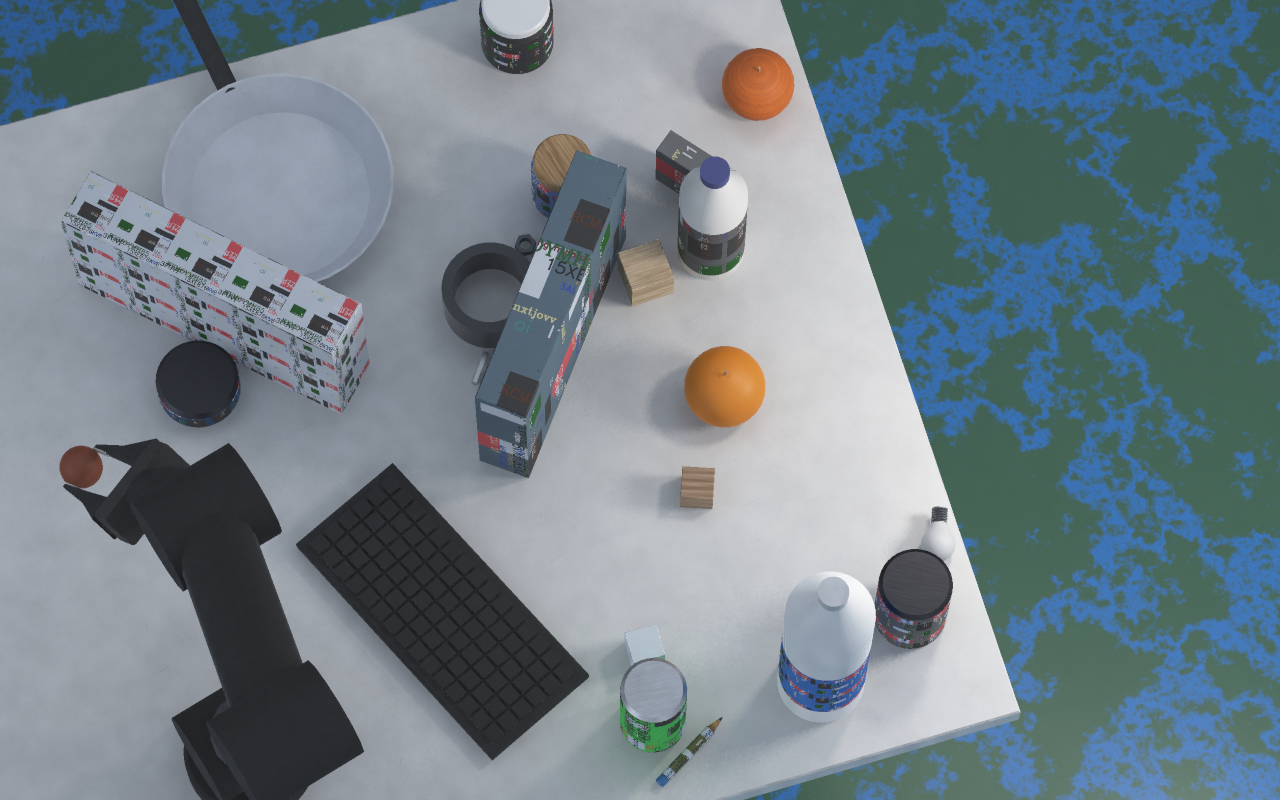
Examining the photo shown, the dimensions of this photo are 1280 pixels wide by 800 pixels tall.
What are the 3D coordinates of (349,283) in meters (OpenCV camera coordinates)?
(-0.301, -0.121, 5.174)

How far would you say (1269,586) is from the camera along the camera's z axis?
5759 millimetres

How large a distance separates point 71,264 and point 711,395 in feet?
2.25

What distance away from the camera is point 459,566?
505.8cm

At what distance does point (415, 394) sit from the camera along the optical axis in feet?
16.85

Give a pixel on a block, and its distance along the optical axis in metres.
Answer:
(697, 487), 5.069 metres

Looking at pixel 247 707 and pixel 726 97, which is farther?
pixel 726 97

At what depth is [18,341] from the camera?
202.82 inches

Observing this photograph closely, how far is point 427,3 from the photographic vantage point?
235.83 inches

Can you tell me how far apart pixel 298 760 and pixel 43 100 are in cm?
164.1

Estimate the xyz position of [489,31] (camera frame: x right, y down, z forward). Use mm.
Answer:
(-156, -381, 5172)

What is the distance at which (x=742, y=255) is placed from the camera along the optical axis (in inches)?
203.56

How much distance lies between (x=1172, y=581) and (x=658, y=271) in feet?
3.05

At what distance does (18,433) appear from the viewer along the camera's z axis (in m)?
5.12

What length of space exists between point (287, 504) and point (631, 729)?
17.22 inches

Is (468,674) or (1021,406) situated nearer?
(468,674)

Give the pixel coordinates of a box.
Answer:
(551, 314)

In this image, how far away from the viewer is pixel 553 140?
5.12 meters

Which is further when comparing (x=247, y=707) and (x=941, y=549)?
(x=941, y=549)
